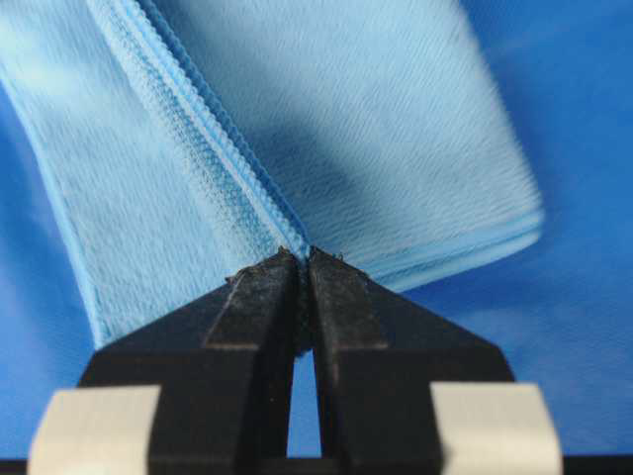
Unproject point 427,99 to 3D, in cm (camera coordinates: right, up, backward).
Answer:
(3.2, 4.1, -18.1)

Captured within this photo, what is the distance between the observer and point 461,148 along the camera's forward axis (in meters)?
0.181

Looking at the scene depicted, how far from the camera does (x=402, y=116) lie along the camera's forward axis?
18.1 cm

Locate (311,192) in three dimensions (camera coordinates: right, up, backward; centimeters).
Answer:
(0.0, 1.6, -18.8)

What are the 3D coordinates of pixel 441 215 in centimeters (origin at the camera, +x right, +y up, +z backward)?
(3.6, 0.9, -18.1)

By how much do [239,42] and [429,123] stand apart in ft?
0.198

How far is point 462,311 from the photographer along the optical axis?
188mm

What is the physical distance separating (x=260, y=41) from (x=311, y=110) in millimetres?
25

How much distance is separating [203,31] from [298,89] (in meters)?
0.033

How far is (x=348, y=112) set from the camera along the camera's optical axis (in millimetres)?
186

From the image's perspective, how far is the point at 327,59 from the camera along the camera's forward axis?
0.182 m

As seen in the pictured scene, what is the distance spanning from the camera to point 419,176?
181mm

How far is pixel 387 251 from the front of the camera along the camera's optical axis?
187 millimetres

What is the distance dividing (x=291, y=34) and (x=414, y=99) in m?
0.040

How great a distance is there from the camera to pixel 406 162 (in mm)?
181

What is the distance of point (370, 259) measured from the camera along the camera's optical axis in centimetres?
18.7

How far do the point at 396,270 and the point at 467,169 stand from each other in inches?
1.38
